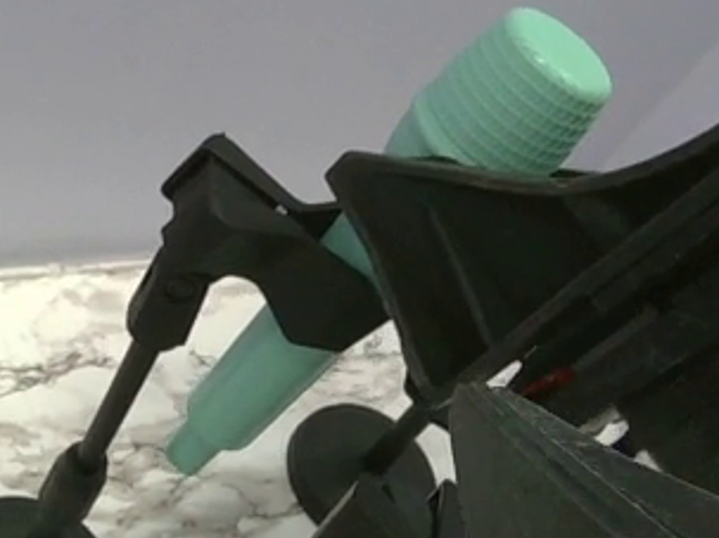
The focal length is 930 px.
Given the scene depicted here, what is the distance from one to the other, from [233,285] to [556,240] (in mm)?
501

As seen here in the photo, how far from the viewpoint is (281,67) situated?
61.5 cm

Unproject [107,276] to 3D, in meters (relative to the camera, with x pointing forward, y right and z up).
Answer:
(0.659, -0.183, -0.005)

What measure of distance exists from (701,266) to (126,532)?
0.416 meters

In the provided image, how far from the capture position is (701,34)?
86.3 cm

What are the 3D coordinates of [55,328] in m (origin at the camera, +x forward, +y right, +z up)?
(0.606, -0.205, -0.040)

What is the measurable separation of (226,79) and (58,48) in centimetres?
12.2

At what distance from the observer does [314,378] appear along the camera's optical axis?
34.0cm

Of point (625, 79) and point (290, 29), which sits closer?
point (290, 29)

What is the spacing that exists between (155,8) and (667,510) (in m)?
0.482

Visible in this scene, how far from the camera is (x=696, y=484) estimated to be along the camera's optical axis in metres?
0.225

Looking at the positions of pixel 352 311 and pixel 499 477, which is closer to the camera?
pixel 499 477

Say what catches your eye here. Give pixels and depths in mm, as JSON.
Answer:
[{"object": "stand", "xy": [81, 468], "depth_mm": 383}]

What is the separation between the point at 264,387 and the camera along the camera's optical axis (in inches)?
13.42

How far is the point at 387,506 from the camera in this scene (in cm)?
33.9

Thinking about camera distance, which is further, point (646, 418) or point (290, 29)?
point (290, 29)

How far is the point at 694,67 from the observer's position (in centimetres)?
89.9

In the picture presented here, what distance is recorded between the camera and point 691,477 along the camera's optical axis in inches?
8.88
